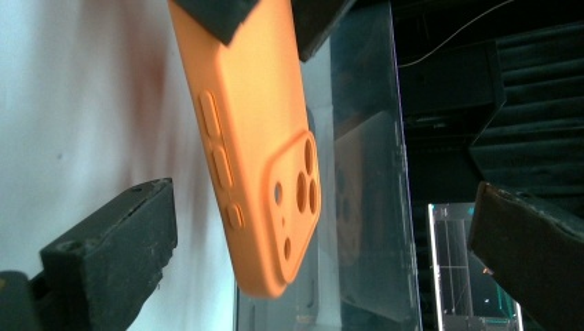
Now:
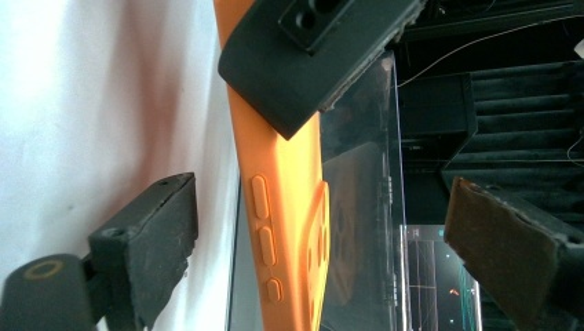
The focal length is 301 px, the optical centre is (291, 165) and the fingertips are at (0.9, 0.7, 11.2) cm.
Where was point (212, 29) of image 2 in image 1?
out of view
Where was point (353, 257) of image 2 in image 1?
[359, 219]
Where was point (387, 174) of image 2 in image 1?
[401, 142]
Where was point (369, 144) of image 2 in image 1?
[381, 113]
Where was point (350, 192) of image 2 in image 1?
[355, 158]
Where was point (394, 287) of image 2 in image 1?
[413, 256]
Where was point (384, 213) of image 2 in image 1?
[399, 182]
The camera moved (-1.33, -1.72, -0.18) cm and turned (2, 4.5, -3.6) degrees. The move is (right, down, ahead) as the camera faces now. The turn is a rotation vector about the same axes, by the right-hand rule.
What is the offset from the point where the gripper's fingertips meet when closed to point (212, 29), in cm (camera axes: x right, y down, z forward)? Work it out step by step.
Match in image 1: out of view, so can't triangulate
Estimated depth ~ 17.0 cm
Right of the camera = (x - centre x) * depth / focal length = (212 - 291) * 17.0 / 301 = -4.5 cm
Down from the camera = (y - centre y) * depth / focal length = (29 - 165) * 17.0 / 301 = -7.7 cm
From the fingertips = (right, down, depth) - fingertips = (-4.5, -7.7, 17.0) - (0.9, 0.7, 11.2) = (-5.4, -8.4, 5.8) cm
Between the fingers? no
